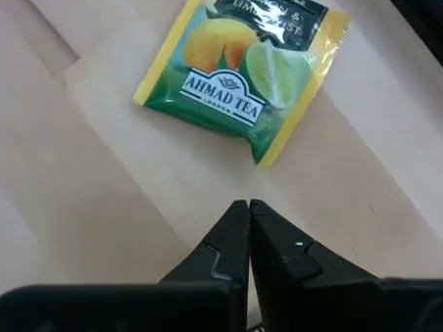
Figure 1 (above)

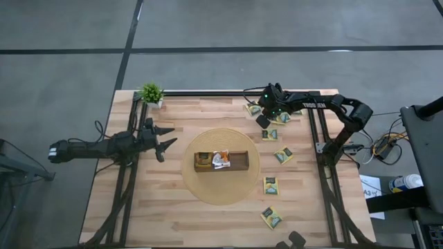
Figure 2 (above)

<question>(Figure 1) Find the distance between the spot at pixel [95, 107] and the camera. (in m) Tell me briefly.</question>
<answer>From the lens, the spot at pixel [95, 107] is about 0.131m away.</answer>
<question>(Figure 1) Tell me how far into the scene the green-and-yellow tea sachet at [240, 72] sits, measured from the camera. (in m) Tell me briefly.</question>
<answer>Seen from the camera, the green-and-yellow tea sachet at [240, 72] lies at a depth of 0.129m.</answer>
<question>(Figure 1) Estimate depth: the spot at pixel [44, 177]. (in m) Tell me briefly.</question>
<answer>From the lens, the spot at pixel [44, 177] is about 0.127m away.</answer>
